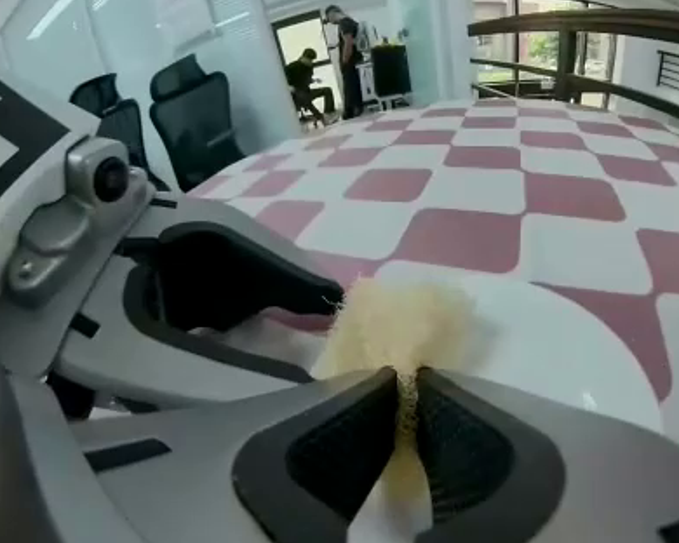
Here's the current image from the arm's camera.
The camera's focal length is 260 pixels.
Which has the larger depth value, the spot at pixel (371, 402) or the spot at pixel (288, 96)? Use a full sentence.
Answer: Of the spot at pixel (371, 402) and the spot at pixel (288, 96), the one sitting further away is the spot at pixel (288, 96).
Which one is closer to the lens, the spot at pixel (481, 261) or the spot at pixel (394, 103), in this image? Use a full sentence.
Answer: Depth-wise, of the spot at pixel (481, 261) and the spot at pixel (394, 103), the nearer is the spot at pixel (481, 261).
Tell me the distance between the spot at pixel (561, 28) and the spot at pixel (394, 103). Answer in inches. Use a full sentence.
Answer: The spot at pixel (561, 28) and the spot at pixel (394, 103) are 72.7 in apart.
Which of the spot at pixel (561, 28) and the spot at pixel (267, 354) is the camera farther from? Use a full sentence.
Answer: Of the pair the spot at pixel (561, 28) and the spot at pixel (267, 354), the one farther out is the spot at pixel (561, 28).
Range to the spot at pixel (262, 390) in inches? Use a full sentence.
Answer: From the lens, the spot at pixel (262, 390) is about 3.6 in away.
